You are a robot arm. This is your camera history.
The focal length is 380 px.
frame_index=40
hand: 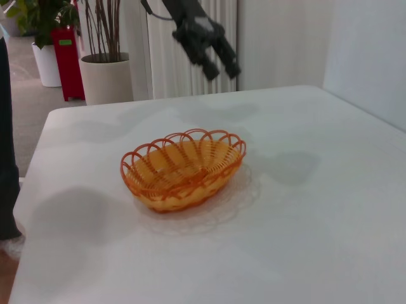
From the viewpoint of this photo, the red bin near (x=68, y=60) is 307 cm away.
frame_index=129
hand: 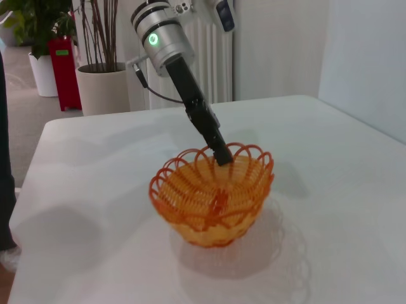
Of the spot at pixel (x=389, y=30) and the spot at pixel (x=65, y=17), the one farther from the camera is the spot at pixel (x=65, y=17).
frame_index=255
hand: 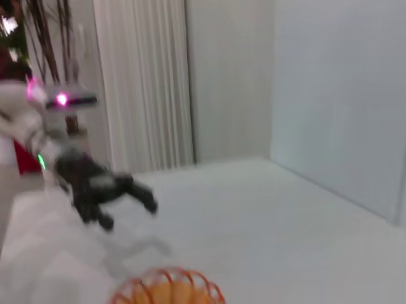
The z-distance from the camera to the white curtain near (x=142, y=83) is 178 cm.
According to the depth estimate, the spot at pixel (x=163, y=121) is 186 cm from the camera.
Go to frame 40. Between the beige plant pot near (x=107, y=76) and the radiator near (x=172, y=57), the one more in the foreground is the radiator.
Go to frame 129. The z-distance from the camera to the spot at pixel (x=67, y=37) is 308 cm.
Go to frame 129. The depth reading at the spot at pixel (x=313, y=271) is 36 cm.
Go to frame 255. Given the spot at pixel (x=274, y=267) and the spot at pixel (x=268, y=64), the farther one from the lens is the spot at pixel (x=268, y=64).
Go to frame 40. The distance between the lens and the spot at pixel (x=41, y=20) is 309 cm.
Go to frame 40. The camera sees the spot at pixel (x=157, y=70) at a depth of 184 cm.
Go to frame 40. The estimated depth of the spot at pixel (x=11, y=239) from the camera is 152 cm.
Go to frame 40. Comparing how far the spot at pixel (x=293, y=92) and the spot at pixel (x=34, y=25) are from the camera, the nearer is the spot at pixel (x=293, y=92).
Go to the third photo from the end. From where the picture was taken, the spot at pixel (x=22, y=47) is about 505 cm away.
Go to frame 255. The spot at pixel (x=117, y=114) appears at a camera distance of 184 cm.
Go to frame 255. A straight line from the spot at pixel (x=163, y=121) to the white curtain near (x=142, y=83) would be 21 cm long.
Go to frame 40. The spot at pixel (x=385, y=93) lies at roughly 67 cm from the camera.
